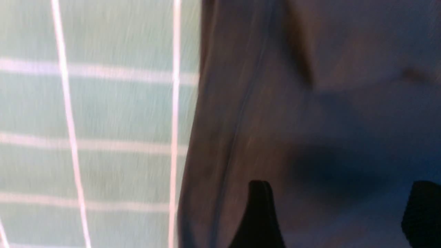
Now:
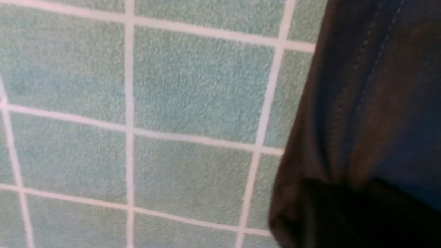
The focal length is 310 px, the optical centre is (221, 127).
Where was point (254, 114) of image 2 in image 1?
[164, 194]
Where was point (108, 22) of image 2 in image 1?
[60, 151]
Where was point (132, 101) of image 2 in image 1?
[82, 193]
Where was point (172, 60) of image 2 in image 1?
[105, 168]
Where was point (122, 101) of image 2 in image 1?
[75, 194]
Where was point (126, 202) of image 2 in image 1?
out of view
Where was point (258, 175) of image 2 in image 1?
[175, 229]
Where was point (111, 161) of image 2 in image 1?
[73, 230]
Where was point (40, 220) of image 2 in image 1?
out of view
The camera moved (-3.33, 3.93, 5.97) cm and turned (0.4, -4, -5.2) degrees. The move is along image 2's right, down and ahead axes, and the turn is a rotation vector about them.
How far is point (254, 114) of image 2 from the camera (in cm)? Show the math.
In image 1: (164, 194)
Lens distortion: small
Corrected for the turn = (164, 194) rotated by (-0.4, 4, 5.2) degrees = (180, 191)
Disparity in y = 191 - 114 = 77 px
Pixels from centre = 191 - 127 = 64 px
Depth = (focal length * move down - pixels from centre * move ahead) / disparity = (310 * 3.93 - 64 * 5.97) / 77 = (1218.3 - 382.08) / 77 = 836.22 / 77 = 10.9 cm
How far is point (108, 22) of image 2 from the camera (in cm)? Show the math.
In image 1: (60, 151)
Lens distortion: small
Corrected for the turn = (60, 151) rotated by (-0.4, 4, 5.2) degrees = (85, 139)
Disparity in y = 139 - 22 = 117 px
Pixels from centre = 139 - 127 = 12 px
Depth = (focal length * move down - pixels from centre * move ahead) / disparity = (310 * 3.93 - 12 * 5.97) / 117 = (1218.3 - 71.64) / 117 = 1146.66 / 117 = 9.8 cm
